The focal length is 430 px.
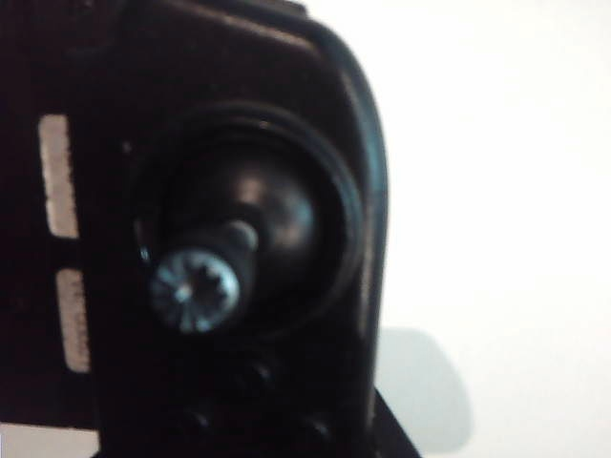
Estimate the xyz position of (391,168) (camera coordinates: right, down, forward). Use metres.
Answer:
(0.017, -0.013, 0.093)

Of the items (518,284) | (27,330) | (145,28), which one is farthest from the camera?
(518,284)

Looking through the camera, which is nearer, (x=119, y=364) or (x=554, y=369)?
(x=119, y=364)

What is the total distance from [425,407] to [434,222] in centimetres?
5.1

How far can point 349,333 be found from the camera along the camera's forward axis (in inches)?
2.37

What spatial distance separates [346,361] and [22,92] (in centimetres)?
6.0

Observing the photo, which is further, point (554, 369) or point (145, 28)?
point (554, 369)

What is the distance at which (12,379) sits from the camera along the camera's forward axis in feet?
0.259

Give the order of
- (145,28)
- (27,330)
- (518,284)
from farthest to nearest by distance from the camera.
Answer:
(518,284), (27,330), (145,28)

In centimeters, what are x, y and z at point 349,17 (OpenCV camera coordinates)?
(0.7, -4.0, 8.4)

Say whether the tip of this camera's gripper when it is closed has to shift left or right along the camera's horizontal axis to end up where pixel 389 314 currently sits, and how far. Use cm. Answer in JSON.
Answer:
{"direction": "right", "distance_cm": 2.8}

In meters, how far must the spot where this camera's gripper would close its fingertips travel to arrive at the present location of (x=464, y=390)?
0.049

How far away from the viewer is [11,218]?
0.070 metres

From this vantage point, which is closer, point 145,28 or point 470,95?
point 145,28

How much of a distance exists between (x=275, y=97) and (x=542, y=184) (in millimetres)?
65

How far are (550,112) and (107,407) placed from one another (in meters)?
0.096

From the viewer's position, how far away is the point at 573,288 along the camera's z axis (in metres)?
0.097

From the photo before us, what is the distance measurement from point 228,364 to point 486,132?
0.066 m

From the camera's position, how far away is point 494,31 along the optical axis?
0.082 m

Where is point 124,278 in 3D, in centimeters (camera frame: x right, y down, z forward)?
(-2.7, 0.7, 6.2)

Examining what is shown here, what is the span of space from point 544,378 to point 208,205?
9.4cm

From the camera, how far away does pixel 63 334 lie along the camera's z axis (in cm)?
7.5

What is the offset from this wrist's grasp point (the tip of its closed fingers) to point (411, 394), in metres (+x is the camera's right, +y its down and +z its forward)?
(0.035, 0.006, 0.016)

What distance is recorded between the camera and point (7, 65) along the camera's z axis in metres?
0.061

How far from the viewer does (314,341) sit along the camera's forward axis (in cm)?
6.1

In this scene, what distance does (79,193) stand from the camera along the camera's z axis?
2.39 inches
